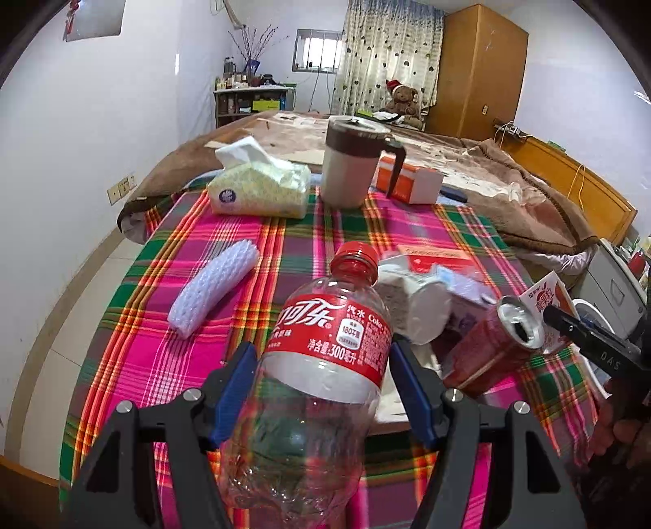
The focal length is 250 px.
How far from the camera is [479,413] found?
0.203 feet

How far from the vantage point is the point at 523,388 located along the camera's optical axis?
175 mm

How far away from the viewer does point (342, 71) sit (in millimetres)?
1813

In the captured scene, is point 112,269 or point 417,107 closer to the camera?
point 112,269

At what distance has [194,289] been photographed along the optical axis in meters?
0.189

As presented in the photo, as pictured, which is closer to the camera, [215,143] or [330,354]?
[330,354]

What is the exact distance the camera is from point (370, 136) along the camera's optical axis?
28.7 centimetres

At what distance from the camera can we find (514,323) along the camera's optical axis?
0.430 feet

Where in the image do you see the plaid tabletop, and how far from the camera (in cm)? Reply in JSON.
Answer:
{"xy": [268, 271], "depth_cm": 25.3}

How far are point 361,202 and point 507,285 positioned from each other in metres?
0.255

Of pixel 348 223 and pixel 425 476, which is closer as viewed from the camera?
pixel 425 476

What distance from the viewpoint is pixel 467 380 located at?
0.148 meters

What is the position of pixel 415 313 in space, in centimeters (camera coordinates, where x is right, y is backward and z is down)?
(6.2, -15.8, 2.1)

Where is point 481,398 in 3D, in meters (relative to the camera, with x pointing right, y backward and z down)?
(0.141, -0.171, 0.104)

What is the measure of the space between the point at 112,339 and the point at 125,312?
3.2cm

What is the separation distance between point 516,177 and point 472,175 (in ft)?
0.997

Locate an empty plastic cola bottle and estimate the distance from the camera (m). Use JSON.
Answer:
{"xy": [326, 350], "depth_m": 0.094}

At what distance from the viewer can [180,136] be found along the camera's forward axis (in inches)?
55.35

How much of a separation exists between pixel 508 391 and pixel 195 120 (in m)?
2.275
